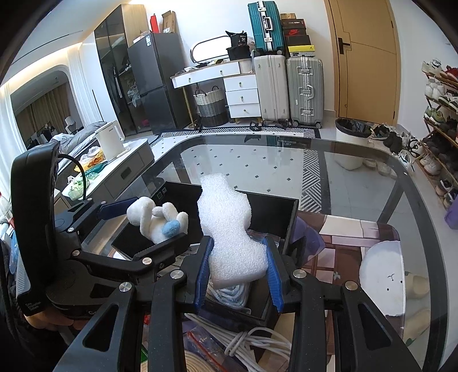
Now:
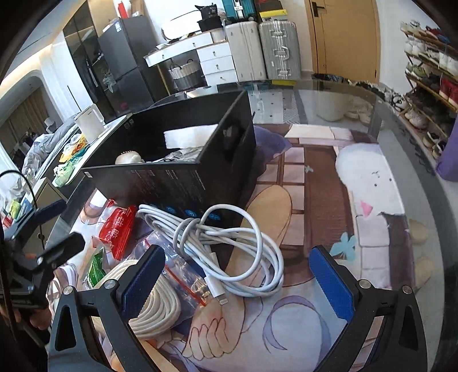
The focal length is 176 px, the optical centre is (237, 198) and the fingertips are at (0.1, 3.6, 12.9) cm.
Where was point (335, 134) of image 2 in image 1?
[364, 230]
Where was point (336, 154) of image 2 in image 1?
[362, 257]
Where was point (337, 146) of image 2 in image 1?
[364, 246]
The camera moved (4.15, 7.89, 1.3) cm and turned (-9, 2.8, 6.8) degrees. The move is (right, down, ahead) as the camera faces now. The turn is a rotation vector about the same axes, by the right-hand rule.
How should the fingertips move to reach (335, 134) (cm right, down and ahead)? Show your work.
Same point in image 1: (364, 230)
Lens distortion: too large to triangulate
Depth by eye ~ 20.0 cm
Right of the camera ~ 13.2 cm
Down from the camera ~ -8.6 cm
From the fingertips = (right, down, depth) - fingertips = (13.2, -8.6, 20.0) - (0.1, 3.6, 12.9) = (13.1, -12.2, 7.1) cm
If I closed now, would that point be between the fingertips? no
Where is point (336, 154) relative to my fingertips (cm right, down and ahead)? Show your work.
Same point in image 1: (362, 257)
Lens distortion: too large to triangulate
Depth by eye ~ 17.6 cm
Right of the camera ~ 11.4 cm
Down from the camera ~ -5.0 cm
From the fingertips = (right, down, depth) - fingertips = (11.4, -5.0, 17.6) - (0.1, 3.6, 12.9) = (11.3, -8.6, 4.7) cm
If I closed now, would that point be between the fingertips? no
